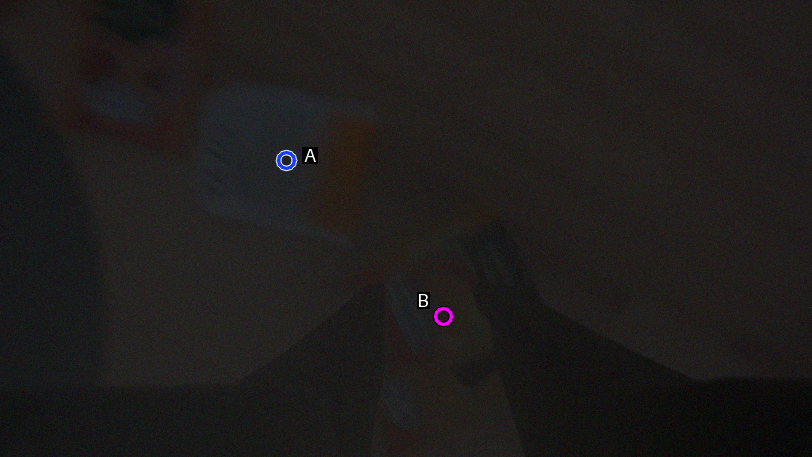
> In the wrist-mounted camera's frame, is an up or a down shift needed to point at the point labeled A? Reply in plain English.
In the picture, up.
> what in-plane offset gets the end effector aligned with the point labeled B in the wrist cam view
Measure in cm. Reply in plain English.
Translate 0.8 cm to the right and 4.6 cm down.
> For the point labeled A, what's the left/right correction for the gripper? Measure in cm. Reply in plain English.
From here, 6.4 cm to the left.
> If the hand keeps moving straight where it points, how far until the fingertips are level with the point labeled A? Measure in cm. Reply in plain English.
Roughly 9.3 cm ahead of the tips.
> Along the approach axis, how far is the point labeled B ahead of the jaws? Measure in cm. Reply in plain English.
Estimated 6.5 cm.
